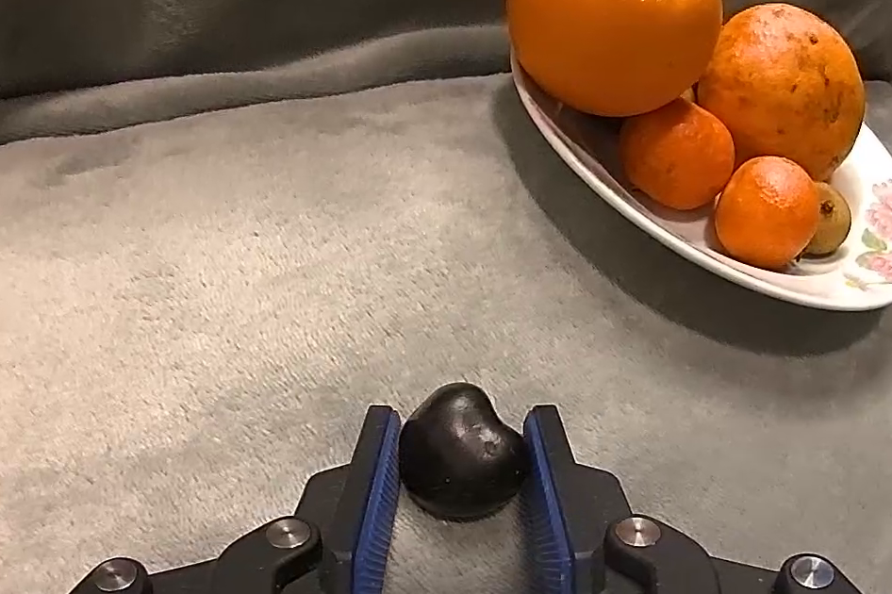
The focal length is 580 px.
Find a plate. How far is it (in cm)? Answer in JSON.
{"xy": [880, 262], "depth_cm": 16.8}
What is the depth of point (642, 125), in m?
0.176
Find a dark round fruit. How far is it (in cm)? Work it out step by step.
Position in the image: (461, 457)
Edges: (417, 408), (500, 507)
Span in pixels = √((500 - 417)² + (507 - 408)²) = 129 px
Real span ≈ 2.7 cm
Depth = focal length · real span / span in pixels = 580 · 2.7 / 129 = 12.1 cm
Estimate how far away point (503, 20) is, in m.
0.233
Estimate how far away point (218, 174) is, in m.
0.167
